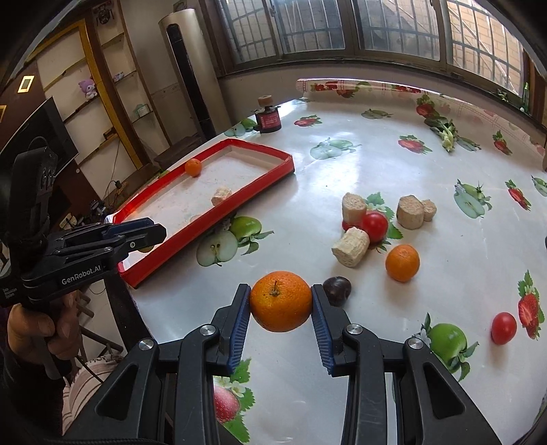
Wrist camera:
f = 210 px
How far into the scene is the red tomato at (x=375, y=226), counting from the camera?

Around 7.9 inches.

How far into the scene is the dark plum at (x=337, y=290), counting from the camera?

Around 6.7 inches.

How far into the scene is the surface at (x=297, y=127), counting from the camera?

Around 18.2 inches.

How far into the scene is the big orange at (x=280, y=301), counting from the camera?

Around 4.1 inches.

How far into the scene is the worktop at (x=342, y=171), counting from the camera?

Around 12.2 inches.

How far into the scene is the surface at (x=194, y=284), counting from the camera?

Around 8.9 inches.

